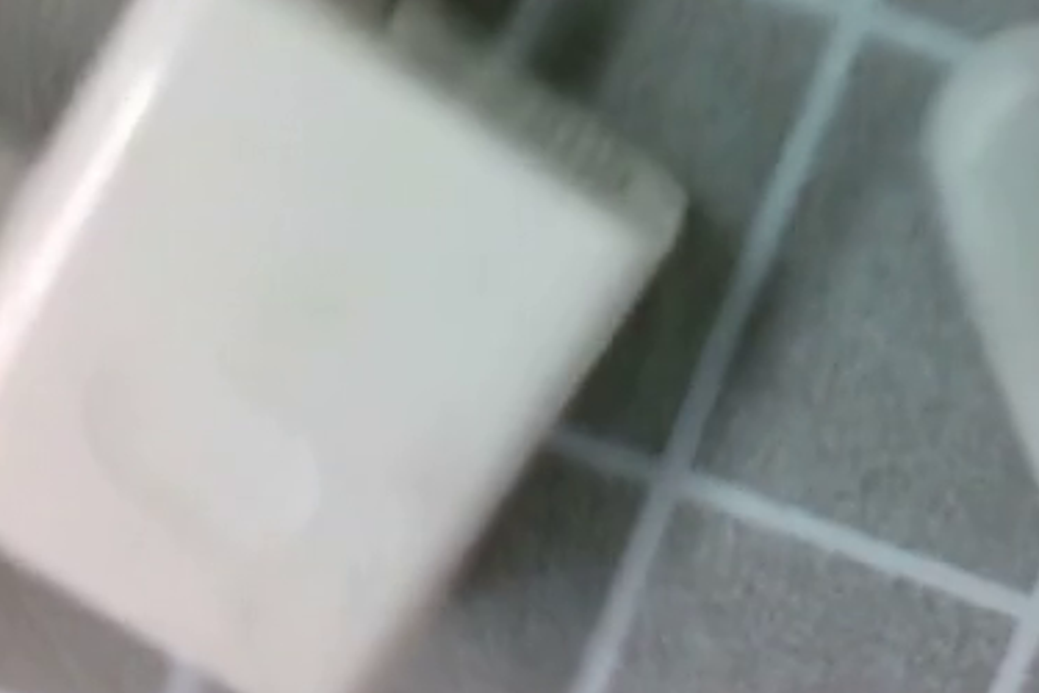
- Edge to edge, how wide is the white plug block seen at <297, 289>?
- The white plug block seen at <297, 289>: about 0.046 m.
